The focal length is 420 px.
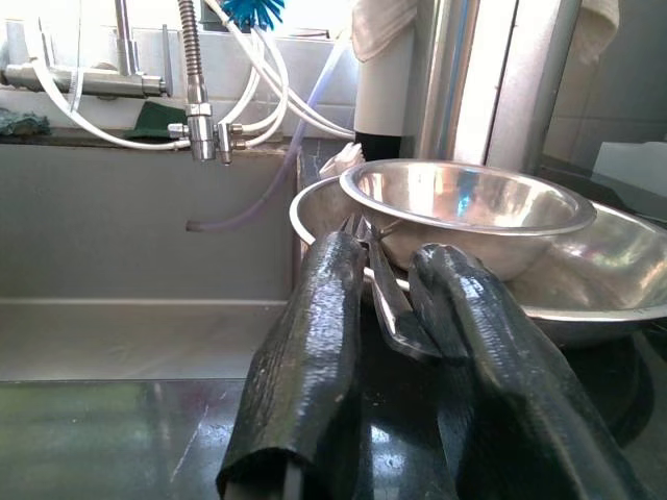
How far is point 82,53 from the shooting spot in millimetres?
511

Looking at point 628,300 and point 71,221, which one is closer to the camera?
point 628,300

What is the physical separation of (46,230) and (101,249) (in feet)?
0.228

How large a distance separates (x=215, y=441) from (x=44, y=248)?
0.556 metres

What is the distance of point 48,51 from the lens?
474 millimetres

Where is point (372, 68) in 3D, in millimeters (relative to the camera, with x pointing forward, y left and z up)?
(418, -42, 180)

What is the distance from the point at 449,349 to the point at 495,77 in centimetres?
30.4

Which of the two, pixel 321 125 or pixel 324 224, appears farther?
pixel 321 125

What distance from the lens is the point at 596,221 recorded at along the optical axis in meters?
0.224

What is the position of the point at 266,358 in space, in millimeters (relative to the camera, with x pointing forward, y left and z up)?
(60, 10, -17)

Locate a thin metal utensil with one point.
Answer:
(388, 297)

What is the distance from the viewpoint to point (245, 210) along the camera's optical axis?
21.32 inches

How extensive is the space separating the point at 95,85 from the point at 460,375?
0.554 m

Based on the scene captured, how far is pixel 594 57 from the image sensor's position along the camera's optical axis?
16.95 inches

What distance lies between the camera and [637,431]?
0.127 meters

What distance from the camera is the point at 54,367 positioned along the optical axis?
47.2cm

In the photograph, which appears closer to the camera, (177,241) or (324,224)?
(324,224)

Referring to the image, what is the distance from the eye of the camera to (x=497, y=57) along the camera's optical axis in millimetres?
307
